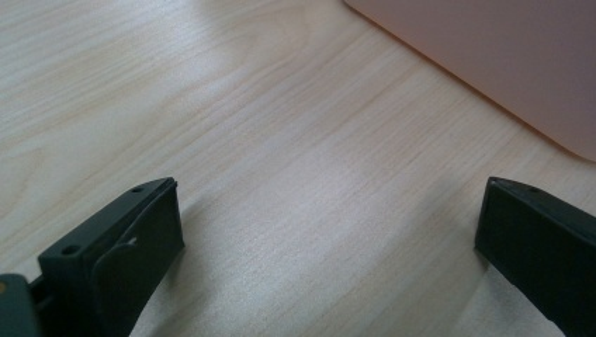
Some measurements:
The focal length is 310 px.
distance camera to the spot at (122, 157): 13.9 cm
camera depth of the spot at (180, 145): 14.1 cm
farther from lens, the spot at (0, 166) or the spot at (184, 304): The spot at (0, 166)
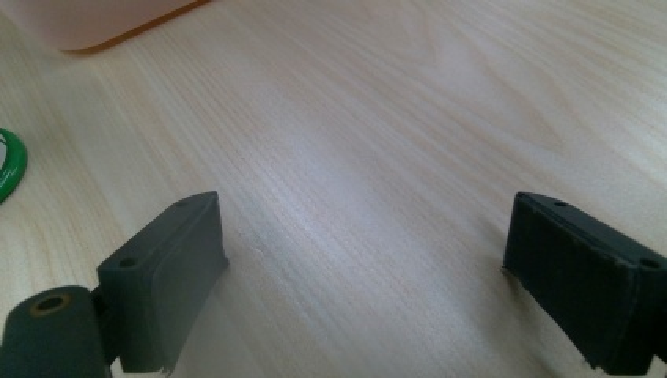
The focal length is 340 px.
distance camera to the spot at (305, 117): 12.7 cm
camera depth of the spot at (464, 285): 9.7 cm
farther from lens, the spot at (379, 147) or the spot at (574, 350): The spot at (379, 147)
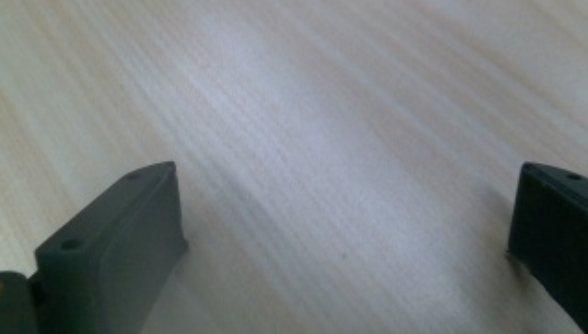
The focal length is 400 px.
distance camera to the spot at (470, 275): 9.7 cm
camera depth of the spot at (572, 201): 6.8 cm
